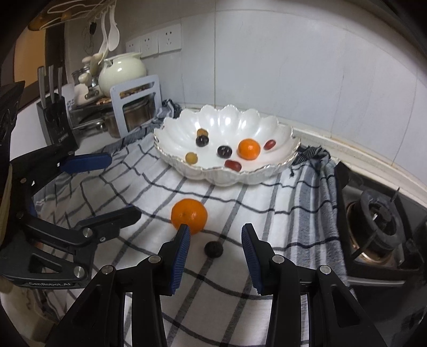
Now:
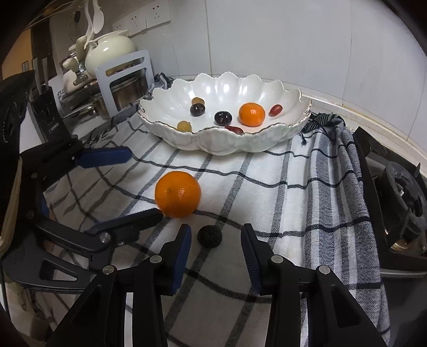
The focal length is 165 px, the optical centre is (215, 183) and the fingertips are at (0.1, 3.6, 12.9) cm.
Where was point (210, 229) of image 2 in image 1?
[214, 243]
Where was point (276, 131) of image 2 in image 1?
[268, 170]
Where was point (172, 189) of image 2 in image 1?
[186, 213]
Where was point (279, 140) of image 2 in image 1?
[270, 175]
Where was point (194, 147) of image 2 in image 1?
[201, 178]
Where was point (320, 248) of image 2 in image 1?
[298, 260]
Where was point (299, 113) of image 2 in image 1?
[289, 150]
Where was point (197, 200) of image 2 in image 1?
[205, 221]
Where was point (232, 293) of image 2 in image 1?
[231, 291]
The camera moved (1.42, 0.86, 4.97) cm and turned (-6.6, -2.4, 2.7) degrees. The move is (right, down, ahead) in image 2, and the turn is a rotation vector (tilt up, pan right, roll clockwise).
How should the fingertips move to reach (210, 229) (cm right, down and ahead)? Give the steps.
In image 1: (214, 243)
Lens distortion: small
Corrected for the turn = (214, 243) rotated by (6.6, 2.4, -2.7) degrees = (223, 222)
Shift in x = 223 - 210 = 13 px
Pixels from centre = 223 - 215 = 8 px
Depth = (focal length · move right - pixels from centre · move ahead) / shift = (165 · 1.42 - 8 · 4.97) / 13 = (234.3 - 39.76) / 13 = 194.54 / 13 = 15.0 cm
Right of the camera = (x - centre x) · depth / focal length = (210 - 215) · 15.0 / 165 = -0.5 cm
Down from the camera = (y - centre y) · depth / focal length = (229 - 183) · 15.0 / 165 = 4.2 cm
Offset = (right, down, depth) - fingertips = (-0.5, 4.2, 15.0) - (0.1, 3.6, 12.9) = (-0.6, 0.6, 2.1) cm
If I closed now, would that point be between the fingertips? no
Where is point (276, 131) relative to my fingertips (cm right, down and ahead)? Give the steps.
In image 1: (268, 170)
Lens distortion: too large to triangulate
Depth by eye ≈ 15.4 cm
Right of the camera ≈ 6.2 cm
Down from the camera ≈ -5.3 cm
Offset = (right, down, depth) - fingertips = (6.2, -5.3, 15.4) - (0.1, 3.6, 12.9) = (6.1, -8.9, 2.5) cm
If I closed now, would that point be between the fingertips? no
